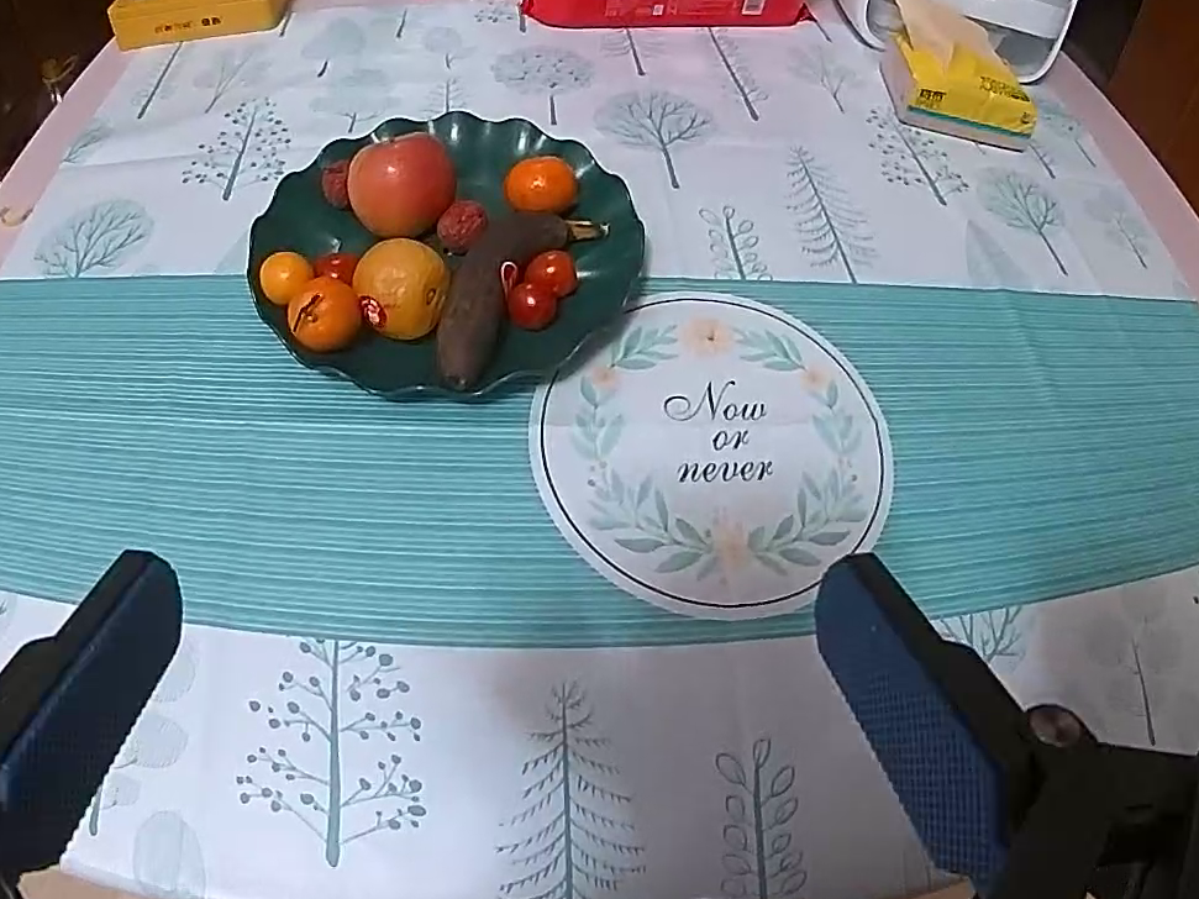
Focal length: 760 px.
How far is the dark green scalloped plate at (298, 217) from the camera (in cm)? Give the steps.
Actual size ≈ 24.2 cm
Opposite edges: (250, 251), (644, 258)
Size in pixels = √((644 - 250)² + (258 - 251)²) = 394 px
Depth = focal length × actual size / size in pixels = 760 × 24.2 / 394 = 46.7 cm
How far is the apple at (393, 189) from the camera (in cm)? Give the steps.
Actual size ≈ 6.7 cm
Opposite edges: (350, 201), (455, 174)
Size in pixels = √((455 - 350)² + (201 - 174)²) = 108 px
Depth = focal length × actual size / size in pixels = 760 × 6.7 / 108 = 47.1 cm
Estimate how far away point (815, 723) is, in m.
0.296
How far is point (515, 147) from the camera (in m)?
0.521
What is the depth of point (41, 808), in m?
0.064
